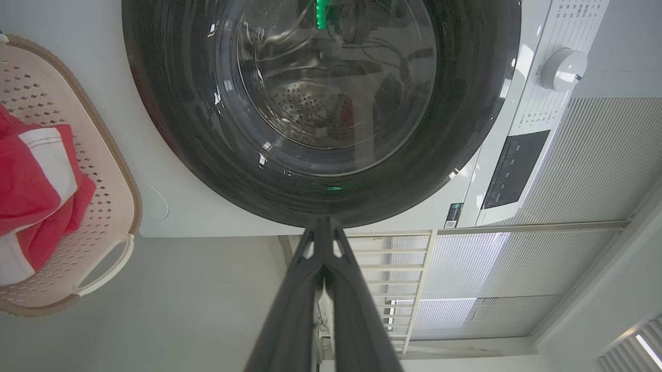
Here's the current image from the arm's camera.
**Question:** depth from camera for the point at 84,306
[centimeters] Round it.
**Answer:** Looks like 42 centimeters.

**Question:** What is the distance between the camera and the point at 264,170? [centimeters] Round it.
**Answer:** Its depth is about 41 centimeters.

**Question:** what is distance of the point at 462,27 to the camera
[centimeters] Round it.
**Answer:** I'd estimate 27 centimeters.

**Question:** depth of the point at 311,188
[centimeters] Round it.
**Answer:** The depth is 43 centimeters.

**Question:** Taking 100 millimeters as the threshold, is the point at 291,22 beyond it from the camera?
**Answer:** yes

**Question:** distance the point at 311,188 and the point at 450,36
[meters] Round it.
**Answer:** Looks like 0.28 meters.

